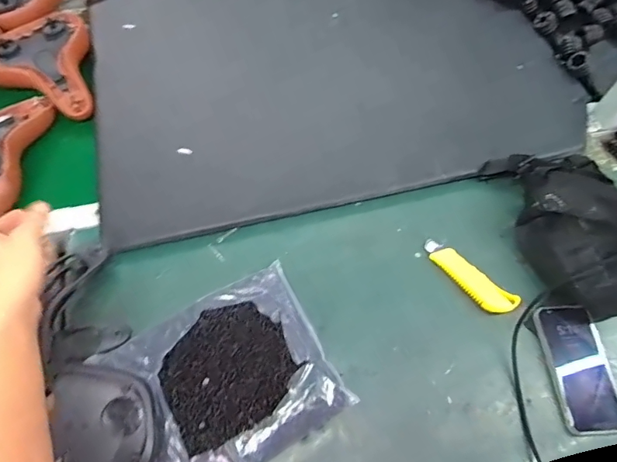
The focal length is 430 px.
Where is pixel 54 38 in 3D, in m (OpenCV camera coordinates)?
(-0.476, -0.362, 0.802)

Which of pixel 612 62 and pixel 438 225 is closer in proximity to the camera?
pixel 438 225

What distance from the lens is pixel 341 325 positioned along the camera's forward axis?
610mm

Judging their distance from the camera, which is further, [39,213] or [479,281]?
[479,281]

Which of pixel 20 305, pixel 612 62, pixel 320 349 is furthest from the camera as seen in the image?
pixel 612 62

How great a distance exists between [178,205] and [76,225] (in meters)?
0.160

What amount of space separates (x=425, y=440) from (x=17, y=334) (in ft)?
1.567

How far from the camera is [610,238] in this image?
614 millimetres

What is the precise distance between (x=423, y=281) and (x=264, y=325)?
247mm

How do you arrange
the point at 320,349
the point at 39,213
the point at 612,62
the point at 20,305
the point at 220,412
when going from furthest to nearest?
1. the point at 612,62
2. the point at 320,349
3. the point at 220,412
4. the point at 39,213
5. the point at 20,305

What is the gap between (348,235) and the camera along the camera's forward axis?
677 mm

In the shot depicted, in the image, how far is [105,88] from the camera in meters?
0.775

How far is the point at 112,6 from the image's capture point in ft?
2.918

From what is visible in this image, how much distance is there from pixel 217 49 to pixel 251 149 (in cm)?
30.1

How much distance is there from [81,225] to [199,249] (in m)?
0.193

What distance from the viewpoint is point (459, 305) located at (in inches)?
24.90

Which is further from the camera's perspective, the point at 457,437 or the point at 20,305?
the point at 457,437

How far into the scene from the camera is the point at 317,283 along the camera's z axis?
2.128 feet

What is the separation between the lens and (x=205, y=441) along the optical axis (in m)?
0.508

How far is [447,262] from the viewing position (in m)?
0.651

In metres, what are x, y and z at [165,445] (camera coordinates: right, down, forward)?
(-0.164, 0.246, 0.495)

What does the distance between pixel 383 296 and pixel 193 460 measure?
0.331 m

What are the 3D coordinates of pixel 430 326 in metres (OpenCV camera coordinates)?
(0.174, 0.137, 0.622)
